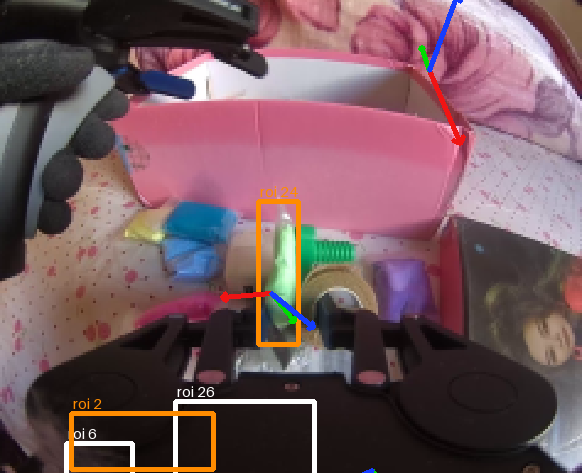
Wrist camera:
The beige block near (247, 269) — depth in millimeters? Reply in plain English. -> Its depth is about 166 millimeters.
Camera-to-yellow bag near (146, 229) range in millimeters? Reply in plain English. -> It's 195 millimeters away.
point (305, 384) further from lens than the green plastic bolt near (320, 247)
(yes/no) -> No
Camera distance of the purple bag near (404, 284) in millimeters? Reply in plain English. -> 166 millimeters, roughly.
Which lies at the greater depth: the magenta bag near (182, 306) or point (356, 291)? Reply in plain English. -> It's the magenta bag near (182, 306).
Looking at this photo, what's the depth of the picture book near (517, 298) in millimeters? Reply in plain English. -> The camera is 131 millimeters from the picture book near (517, 298).
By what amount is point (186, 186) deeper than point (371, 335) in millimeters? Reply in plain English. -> 134 millimeters farther.
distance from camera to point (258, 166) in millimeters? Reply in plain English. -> Depth: 185 millimeters.
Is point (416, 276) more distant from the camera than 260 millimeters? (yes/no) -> No
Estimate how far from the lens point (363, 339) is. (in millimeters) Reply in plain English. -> 74 millimeters or so.
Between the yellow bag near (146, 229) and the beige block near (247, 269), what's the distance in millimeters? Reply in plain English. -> It comes to 98 millimeters.
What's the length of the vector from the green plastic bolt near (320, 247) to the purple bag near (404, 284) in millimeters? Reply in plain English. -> I'd say 62 millimeters.
